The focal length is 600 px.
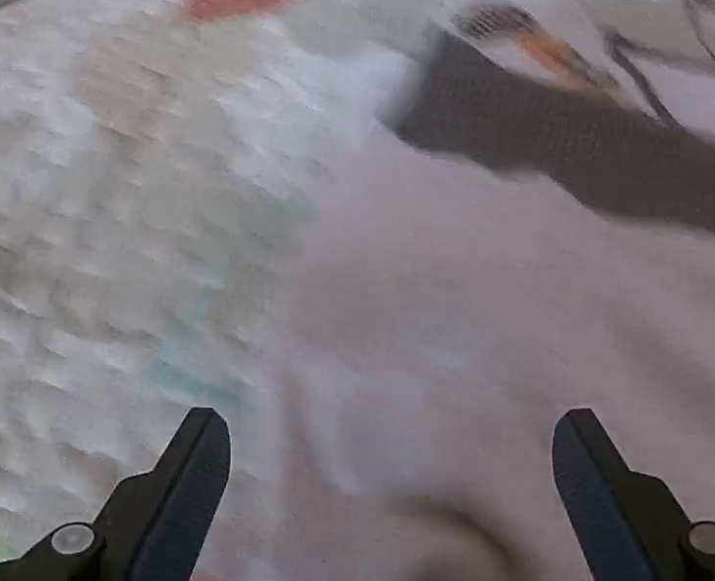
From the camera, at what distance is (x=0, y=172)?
8.78 inches

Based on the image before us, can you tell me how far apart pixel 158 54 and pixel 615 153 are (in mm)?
228

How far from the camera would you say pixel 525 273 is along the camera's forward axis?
21.0 cm

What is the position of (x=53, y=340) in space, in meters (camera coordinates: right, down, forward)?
(-0.106, 0.018, 0.189)

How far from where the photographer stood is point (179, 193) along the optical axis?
0.23 m

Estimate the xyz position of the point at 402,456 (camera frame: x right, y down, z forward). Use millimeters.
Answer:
(13, 50, 174)

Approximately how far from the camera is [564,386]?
188mm

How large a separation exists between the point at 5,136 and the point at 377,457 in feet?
0.72

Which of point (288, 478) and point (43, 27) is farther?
point (43, 27)

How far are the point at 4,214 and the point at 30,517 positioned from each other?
122 millimetres

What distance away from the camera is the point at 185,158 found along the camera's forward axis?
24.5cm

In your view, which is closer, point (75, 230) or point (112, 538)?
point (112, 538)

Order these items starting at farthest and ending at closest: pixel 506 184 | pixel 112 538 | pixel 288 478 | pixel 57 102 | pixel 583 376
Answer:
1. pixel 57 102
2. pixel 506 184
3. pixel 583 376
4. pixel 288 478
5. pixel 112 538

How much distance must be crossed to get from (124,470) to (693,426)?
184 mm

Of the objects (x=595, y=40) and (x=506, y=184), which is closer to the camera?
(x=506, y=184)

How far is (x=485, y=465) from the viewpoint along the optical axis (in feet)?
0.56

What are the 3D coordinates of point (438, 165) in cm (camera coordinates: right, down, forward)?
(3.0, -4.6, 21.6)

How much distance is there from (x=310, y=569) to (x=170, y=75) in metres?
0.23

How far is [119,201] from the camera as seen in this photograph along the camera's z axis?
0.23 m

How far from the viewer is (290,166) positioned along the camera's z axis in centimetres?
24.7

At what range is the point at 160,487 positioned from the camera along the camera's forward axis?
0.281 feet

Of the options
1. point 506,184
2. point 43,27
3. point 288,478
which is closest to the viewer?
point 288,478

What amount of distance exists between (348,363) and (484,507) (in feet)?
0.21
